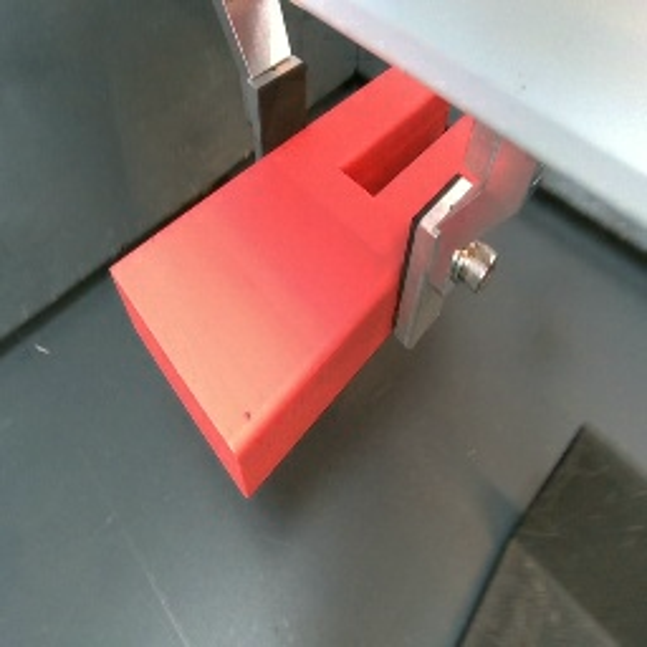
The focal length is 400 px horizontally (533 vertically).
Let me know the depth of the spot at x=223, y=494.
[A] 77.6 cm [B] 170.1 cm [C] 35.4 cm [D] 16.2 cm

D

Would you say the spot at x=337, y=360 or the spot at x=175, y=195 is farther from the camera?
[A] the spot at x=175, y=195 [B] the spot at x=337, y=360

A

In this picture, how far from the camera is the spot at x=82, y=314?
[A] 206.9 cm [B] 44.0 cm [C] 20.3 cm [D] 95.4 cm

C

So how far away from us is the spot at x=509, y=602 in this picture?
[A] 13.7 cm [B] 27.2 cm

A

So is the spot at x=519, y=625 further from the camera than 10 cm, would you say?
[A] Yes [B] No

A

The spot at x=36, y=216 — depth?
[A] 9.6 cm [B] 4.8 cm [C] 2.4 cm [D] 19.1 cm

D

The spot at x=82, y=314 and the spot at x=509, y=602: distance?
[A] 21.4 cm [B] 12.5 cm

A

